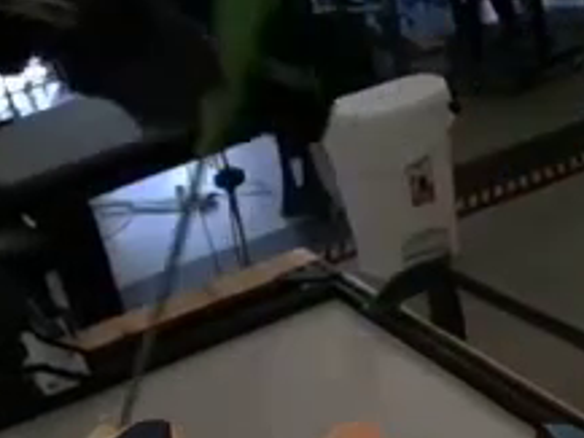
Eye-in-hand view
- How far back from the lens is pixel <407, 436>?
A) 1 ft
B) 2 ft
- B
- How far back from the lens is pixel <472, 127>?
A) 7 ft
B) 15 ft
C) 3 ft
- B
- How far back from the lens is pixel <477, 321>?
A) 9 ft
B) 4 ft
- A
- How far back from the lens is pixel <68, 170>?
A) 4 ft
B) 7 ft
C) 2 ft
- A
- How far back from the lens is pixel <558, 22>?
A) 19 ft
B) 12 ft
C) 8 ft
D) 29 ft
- A
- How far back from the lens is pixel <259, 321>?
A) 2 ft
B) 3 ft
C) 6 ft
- B
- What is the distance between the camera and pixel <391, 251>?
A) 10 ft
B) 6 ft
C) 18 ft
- A
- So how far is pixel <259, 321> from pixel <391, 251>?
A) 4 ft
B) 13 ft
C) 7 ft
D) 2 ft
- C
